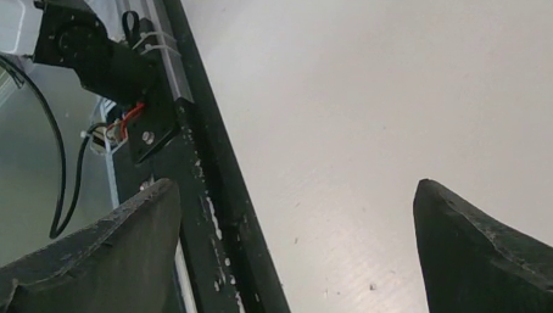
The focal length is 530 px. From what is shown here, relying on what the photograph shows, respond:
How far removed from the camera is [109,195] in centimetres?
60.5

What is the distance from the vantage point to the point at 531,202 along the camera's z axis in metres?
0.315

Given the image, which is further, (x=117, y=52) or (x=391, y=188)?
(x=117, y=52)

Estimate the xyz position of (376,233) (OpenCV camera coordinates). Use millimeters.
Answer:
(73, 55, 378)

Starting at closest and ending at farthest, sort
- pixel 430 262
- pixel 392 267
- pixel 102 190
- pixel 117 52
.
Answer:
pixel 430 262, pixel 392 267, pixel 117 52, pixel 102 190

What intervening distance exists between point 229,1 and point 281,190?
249 millimetres

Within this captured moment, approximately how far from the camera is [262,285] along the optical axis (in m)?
0.435

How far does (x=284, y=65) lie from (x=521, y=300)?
1.413ft

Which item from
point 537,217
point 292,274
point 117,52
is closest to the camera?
point 537,217

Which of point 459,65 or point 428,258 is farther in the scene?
point 459,65

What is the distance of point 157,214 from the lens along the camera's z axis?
0.413ft

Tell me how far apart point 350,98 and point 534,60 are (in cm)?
14.5

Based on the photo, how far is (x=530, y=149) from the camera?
32.5 cm

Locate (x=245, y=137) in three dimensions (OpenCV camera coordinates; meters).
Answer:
(-0.028, -0.019, 0.498)

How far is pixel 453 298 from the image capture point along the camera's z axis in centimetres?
11.1

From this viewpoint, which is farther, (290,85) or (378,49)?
(290,85)

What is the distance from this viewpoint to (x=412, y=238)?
35.9cm

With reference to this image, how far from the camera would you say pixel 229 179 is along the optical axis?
1.656 feet

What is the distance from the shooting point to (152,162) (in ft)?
1.860

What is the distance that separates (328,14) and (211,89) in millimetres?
154

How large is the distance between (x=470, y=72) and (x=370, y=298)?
0.574 feet

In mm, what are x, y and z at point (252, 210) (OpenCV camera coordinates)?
(-20, 47, 469)

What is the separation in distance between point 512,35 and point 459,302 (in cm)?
30.1
